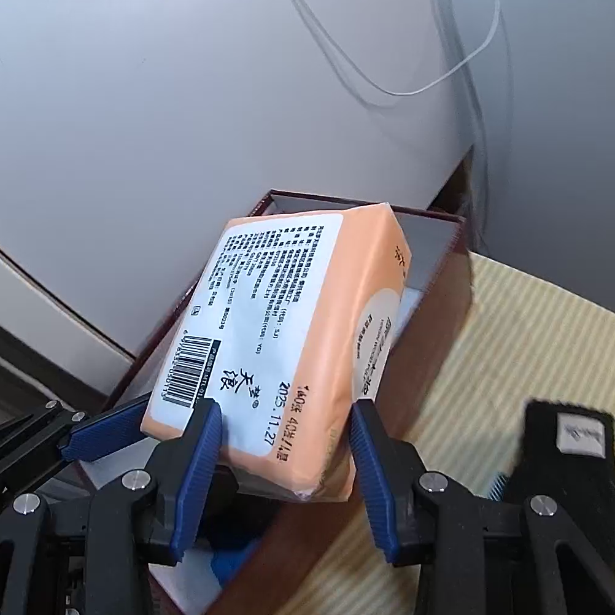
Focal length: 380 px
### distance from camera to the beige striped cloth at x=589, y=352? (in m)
0.209 metres

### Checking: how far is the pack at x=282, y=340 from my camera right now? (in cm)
11.8 centimetres

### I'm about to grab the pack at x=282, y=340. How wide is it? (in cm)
7.9 centimetres

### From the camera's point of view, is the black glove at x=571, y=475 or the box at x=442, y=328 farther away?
the box

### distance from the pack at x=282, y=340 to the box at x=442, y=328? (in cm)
16.0 centimetres

